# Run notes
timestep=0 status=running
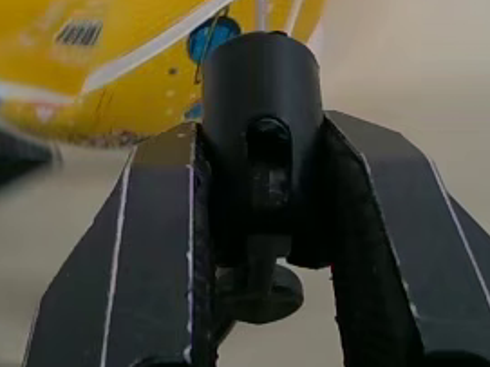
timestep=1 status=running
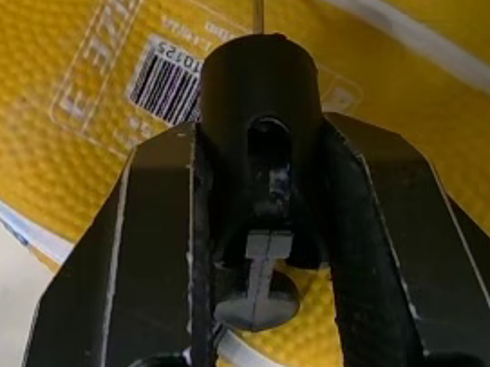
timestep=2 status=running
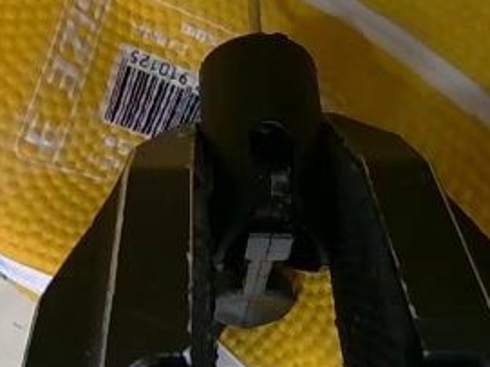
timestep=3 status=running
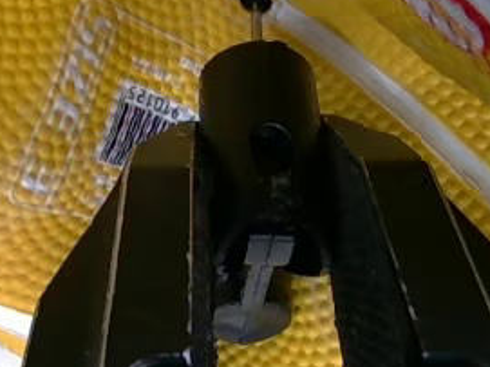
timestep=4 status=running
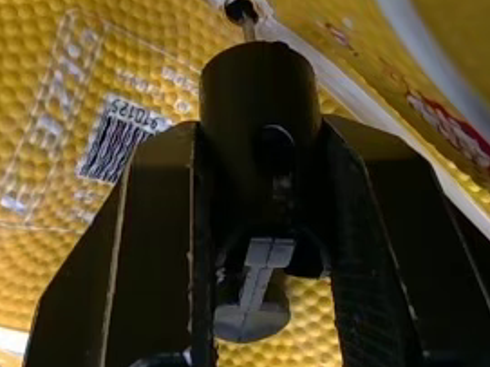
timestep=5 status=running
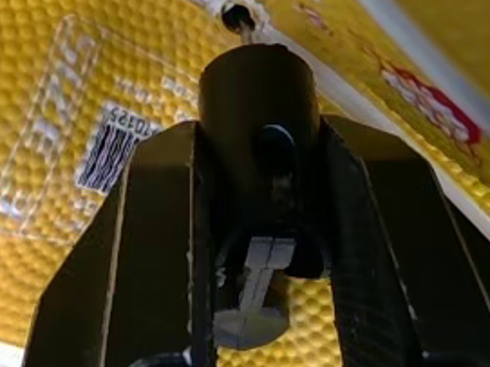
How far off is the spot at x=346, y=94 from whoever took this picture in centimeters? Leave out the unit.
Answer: 10.9
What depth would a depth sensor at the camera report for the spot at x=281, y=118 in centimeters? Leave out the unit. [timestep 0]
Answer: 9.6
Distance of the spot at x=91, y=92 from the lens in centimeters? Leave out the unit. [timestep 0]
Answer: 22.8
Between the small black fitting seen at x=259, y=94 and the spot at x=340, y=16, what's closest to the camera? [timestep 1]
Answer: small black fitting seen at x=259, y=94
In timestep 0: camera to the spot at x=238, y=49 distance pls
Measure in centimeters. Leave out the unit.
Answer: 10.4
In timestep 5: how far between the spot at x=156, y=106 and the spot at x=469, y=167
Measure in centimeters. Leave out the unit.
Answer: 4.6
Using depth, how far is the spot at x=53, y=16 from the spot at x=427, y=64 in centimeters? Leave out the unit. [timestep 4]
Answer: 5.7
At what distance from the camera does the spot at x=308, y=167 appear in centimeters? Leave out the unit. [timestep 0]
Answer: 9.4
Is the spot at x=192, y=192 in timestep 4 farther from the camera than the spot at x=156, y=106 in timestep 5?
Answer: no
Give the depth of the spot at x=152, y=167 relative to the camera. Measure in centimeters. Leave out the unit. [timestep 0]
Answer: 8.4
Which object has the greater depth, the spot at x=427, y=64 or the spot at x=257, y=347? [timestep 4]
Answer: spot at x=257, y=347
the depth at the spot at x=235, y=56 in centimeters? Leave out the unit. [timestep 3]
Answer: 9.7
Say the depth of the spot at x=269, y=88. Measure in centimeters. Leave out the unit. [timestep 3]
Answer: 9.5
